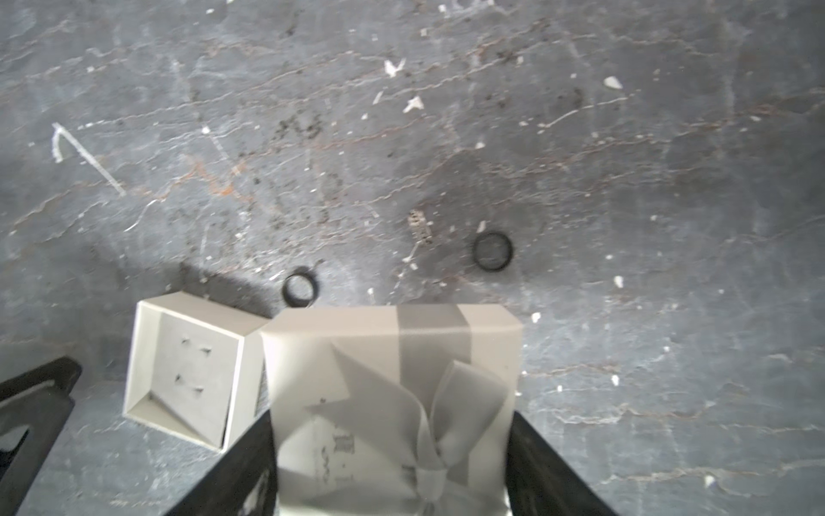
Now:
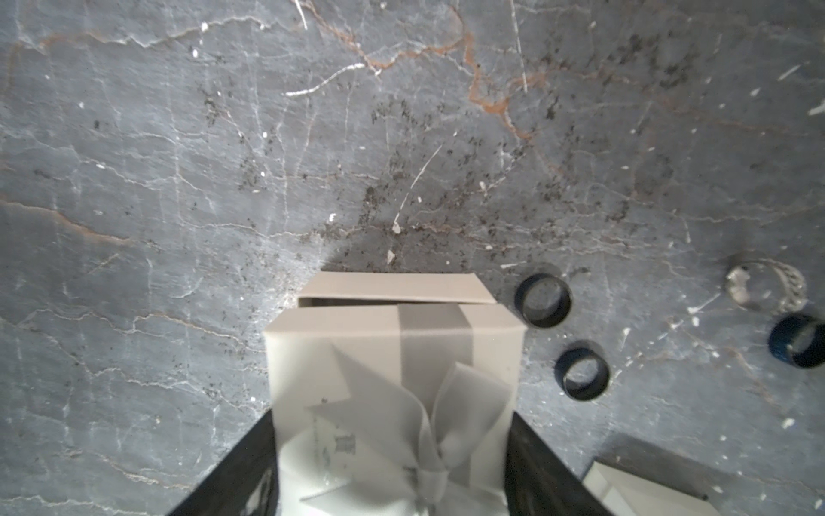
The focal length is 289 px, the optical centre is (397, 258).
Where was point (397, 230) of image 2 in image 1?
[204, 280]
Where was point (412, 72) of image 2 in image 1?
[179, 192]
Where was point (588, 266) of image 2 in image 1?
[323, 257]
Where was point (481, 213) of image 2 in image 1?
[245, 251]
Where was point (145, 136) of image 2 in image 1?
[70, 281]
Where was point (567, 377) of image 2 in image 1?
hidden
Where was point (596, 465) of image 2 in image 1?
hidden
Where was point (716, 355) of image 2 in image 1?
[445, 284]
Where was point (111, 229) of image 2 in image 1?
[66, 338]
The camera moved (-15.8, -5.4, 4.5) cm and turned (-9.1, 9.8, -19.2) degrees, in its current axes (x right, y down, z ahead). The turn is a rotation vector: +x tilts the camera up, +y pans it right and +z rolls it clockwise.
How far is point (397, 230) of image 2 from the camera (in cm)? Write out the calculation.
In image 1: (204, 280)
Lens distortion: small
Without the rotation = (204, 280) rotated by (9.1, -9.8, 19.2) degrees = (131, 150)
Parallax in x = 131 - 397 = -266 px
Pixels from centre = 131 - 397 = -266 px
Depth = (focal length · move right - pixels from centre · move ahead) / parallax = (289 · (-15.8) - (-266) · 4.5) / (-266) = (-4566.2 - (-1197)) / (-266) = -3369.2 / (-266) = 12.7 cm
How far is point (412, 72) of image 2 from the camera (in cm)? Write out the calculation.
In image 1: (179, 192)
Lens distortion: small, but non-square pixels can throw off triangulation
Depth ≈ 11.3 cm
